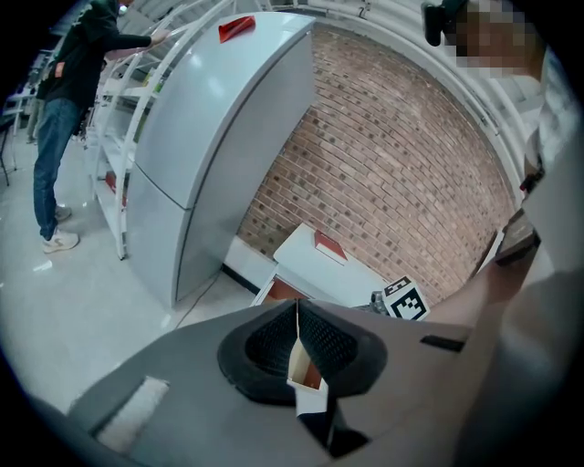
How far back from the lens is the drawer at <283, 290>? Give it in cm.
The depth is 51.2 cm.
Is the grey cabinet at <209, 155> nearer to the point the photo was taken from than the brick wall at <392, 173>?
Yes
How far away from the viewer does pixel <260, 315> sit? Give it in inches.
It's roughly 2.8 in from the lens.
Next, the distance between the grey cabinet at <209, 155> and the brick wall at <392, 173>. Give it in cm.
I'd say 104.1 cm.
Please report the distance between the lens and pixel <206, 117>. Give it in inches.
Close to 12.1 in.
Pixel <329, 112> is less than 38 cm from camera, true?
No
